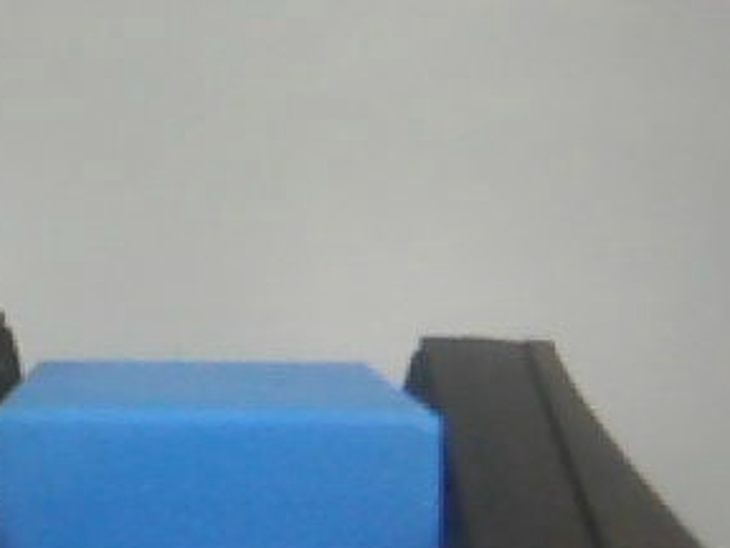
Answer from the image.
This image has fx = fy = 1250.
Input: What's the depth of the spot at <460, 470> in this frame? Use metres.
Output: 0.094
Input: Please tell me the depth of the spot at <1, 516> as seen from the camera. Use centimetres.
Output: 9.0
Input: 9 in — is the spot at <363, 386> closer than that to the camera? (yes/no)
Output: yes
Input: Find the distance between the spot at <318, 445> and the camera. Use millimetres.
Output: 92
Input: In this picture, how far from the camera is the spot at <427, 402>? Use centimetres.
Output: 10.2
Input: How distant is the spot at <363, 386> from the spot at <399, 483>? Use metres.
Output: 0.010
